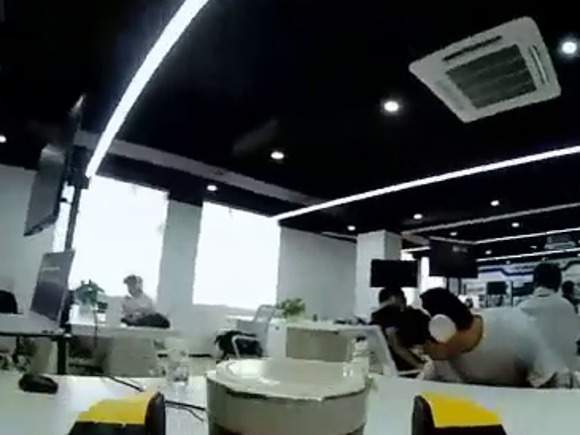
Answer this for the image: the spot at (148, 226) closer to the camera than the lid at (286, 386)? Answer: no
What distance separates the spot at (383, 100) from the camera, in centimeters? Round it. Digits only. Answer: 299
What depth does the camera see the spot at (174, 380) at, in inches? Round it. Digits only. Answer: 30
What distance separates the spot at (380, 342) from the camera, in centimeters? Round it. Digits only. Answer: 227
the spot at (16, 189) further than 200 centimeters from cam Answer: yes
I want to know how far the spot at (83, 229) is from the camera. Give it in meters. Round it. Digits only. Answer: 3.87
